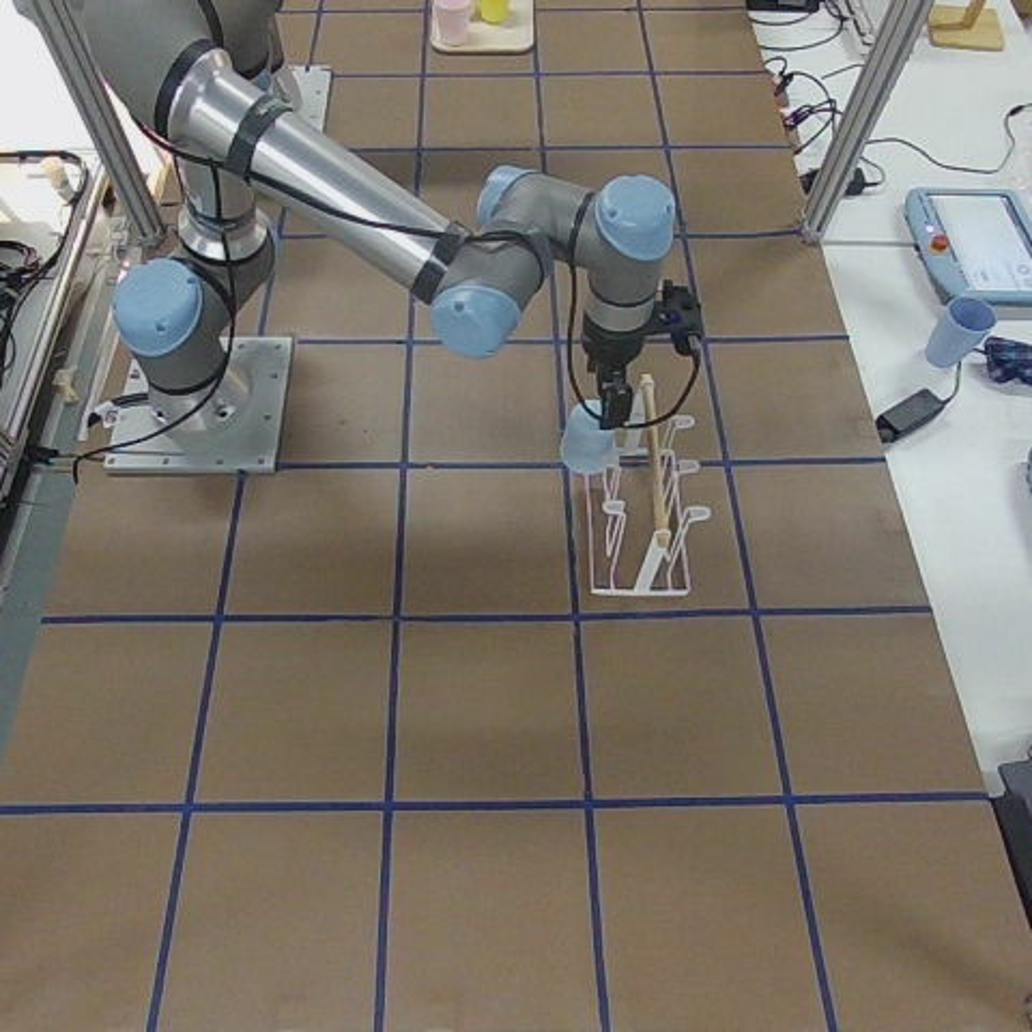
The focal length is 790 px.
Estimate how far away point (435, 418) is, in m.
1.226
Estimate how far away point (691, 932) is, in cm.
87.7
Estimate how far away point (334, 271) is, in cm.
138.4
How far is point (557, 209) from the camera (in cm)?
78.0
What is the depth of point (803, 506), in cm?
114.6
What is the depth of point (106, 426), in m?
1.213
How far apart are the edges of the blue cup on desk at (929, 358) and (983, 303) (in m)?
0.120
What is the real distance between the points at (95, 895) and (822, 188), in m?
1.460
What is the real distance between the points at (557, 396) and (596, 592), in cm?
33.3
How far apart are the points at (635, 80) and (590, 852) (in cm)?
149.6
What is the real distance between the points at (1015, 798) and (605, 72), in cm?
151.2
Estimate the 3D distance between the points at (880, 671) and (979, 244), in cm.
92.7
